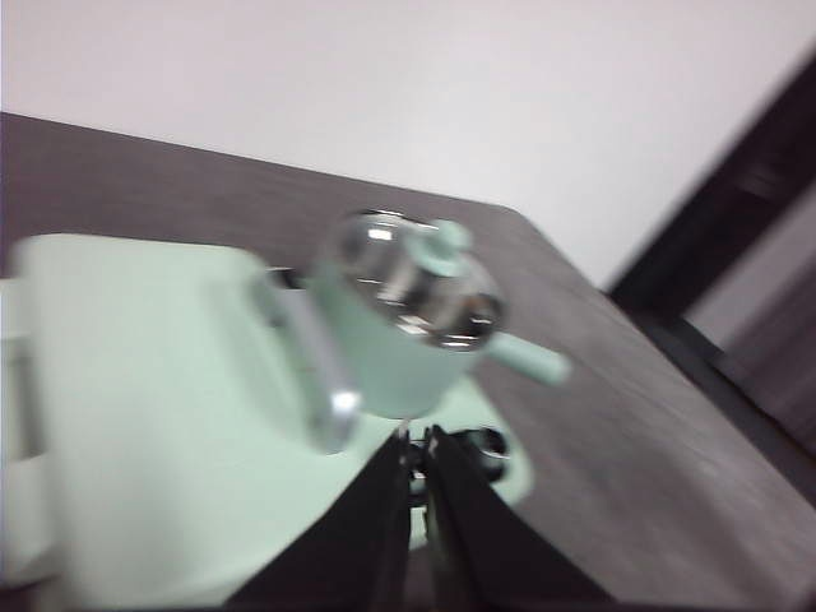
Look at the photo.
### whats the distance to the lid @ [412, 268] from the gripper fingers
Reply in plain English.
From the end effector fingertips to the lid @ [412, 268] it is 32.9 cm.

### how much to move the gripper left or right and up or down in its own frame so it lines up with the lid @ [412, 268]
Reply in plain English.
In gripper coordinates, pointing the fingers straight at the lid @ [412, 268] calls for a shift of 0.5 cm to the left and 5.8 cm down.

